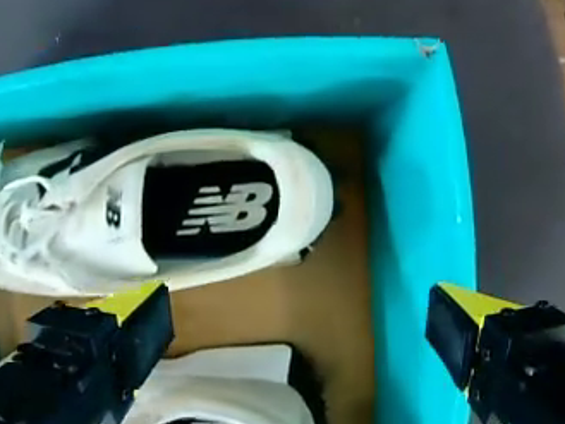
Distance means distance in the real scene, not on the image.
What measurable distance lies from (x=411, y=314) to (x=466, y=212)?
0.274 ft

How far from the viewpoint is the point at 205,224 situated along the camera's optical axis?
218mm

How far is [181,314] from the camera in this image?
10.39 inches

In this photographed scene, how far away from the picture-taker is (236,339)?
26.6cm

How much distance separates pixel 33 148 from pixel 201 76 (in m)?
0.192

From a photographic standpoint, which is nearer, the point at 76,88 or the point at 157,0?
the point at 76,88

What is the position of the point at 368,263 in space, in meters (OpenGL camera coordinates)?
(0.064, -0.040, -0.270)

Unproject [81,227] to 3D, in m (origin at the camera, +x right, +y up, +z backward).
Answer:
(-0.102, -0.011, -0.166)

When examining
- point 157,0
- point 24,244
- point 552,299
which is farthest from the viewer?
point 552,299

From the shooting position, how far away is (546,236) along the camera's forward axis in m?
0.281

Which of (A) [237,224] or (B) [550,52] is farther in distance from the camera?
(B) [550,52]

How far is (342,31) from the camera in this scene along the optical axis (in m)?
0.264

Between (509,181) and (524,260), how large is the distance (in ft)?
0.253

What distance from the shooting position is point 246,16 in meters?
0.261

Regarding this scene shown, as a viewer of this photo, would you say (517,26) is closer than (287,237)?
No

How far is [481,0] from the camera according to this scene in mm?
267

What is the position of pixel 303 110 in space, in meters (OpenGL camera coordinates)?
(0.012, 0.059, -0.208)

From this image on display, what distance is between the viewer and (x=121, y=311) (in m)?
0.086

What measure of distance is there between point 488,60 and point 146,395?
0.375 metres

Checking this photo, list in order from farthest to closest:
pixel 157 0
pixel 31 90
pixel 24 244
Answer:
1. pixel 157 0
2. pixel 24 244
3. pixel 31 90

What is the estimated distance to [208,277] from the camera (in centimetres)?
17.5

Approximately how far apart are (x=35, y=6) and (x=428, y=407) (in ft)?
1.475

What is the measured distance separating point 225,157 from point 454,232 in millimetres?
138
